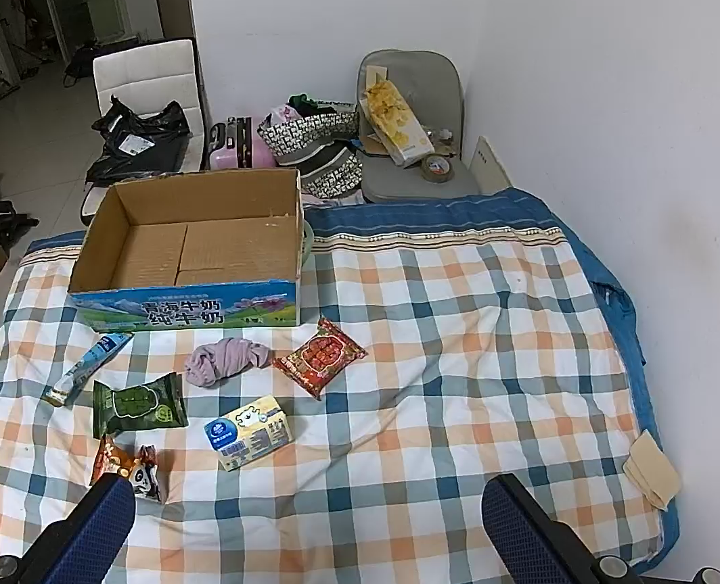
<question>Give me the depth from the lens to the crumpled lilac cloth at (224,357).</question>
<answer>571 millimeters.</answer>
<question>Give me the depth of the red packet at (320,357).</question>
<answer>588 millimeters.</answer>
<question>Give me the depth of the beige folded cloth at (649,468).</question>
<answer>410 millimeters.</answer>
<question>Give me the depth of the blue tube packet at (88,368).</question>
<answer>536 millimeters.</answer>
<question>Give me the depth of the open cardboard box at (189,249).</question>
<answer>703 millimeters.</answer>
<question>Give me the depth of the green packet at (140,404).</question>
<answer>514 millimeters.</answer>
